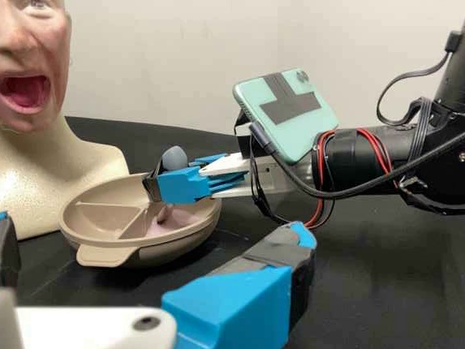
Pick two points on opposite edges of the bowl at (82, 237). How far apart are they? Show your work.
Actual size ≈ 15.9 cm
Edges: (60, 220), (217, 220)
Size in the image = 217 - 60 = 157 px
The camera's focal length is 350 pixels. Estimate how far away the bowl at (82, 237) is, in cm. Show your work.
Depth = focal length · actual size / size in the image = 350 · 15.9 / 157 = 35.4 cm
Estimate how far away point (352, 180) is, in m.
0.291
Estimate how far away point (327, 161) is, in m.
0.292
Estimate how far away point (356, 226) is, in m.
0.429
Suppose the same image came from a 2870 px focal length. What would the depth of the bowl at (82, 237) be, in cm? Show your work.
Depth = focal length · actual size / size in the image = 2870 · 15.9 / 157 = 290.7 cm
